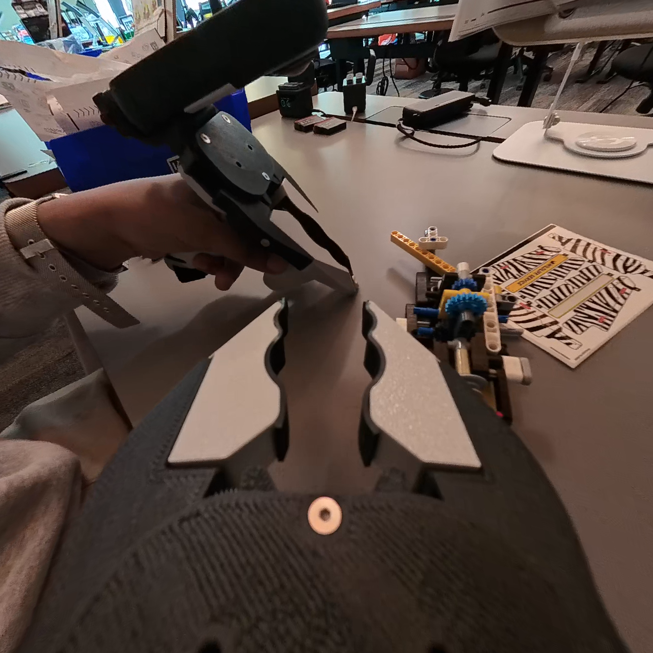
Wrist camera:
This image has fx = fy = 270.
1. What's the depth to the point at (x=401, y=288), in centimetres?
24.9 centimetres.
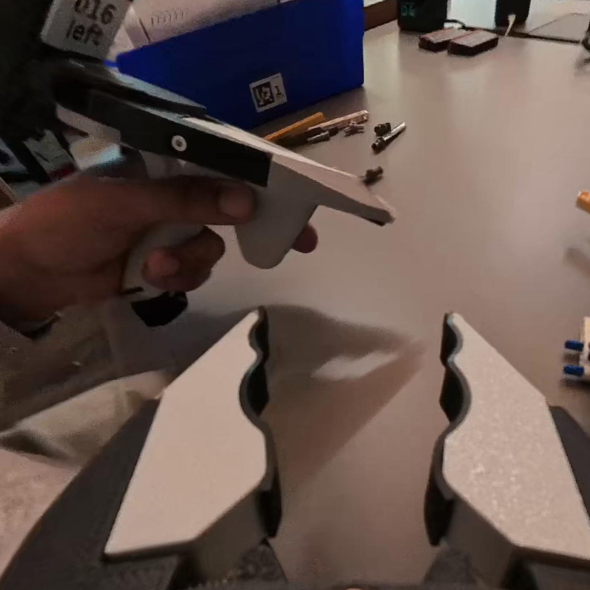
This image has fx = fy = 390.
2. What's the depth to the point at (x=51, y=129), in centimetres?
22.8 centimetres.
